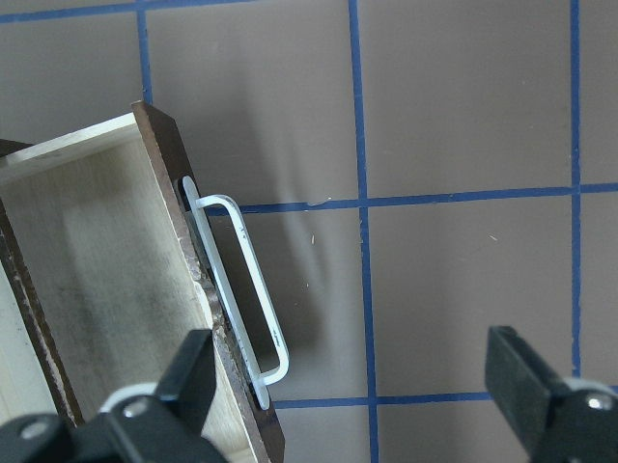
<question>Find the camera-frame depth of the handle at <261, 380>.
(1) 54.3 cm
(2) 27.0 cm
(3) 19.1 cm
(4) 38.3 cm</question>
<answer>4</answer>
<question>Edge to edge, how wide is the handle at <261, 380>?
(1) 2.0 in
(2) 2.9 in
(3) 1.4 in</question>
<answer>3</answer>
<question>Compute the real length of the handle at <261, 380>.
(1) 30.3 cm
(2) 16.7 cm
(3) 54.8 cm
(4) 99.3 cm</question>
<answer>2</answer>
